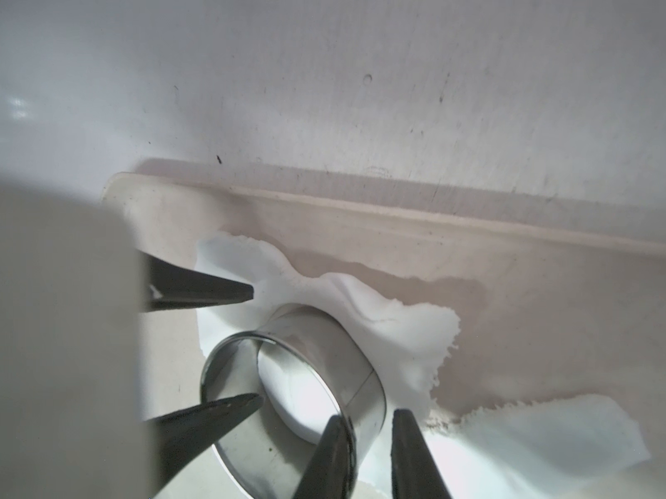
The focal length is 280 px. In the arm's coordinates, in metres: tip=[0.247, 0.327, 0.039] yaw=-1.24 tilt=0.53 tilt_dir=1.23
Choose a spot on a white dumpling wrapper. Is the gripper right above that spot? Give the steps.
White dumpling wrapper: pixel (300, 401)
Spot straight below the gripper: (358, 419)
Error right in the image ≈ -0.038 m
Error up in the image ≈ -0.020 m, ignoring height (the point only appears above the landing spot because of the viewpoint)
Image right, in the arm's axes = (cos(yaw), sin(yaw)) = (cos(-1.24), sin(-1.24)) = (0.325, -0.946)
Image up, in the arm's axes = (-sin(yaw), cos(yaw)) = (0.946, 0.325)
Move = error right * image right + error up * image up = -0.038 * (0.325, -0.946) + (-0.020) * (0.946, 0.325) = (-0.031, 0.029) m
New position = tip + move = (0.247, 0.327) + (-0.031, 0.029) = (0.216, 0.356) m
Distance to move = sqrt((-0.031)^2 + 0.029^2) = 0.042 m
Lined up (within 0.02 m)? 0.042 >= 0.02, so no
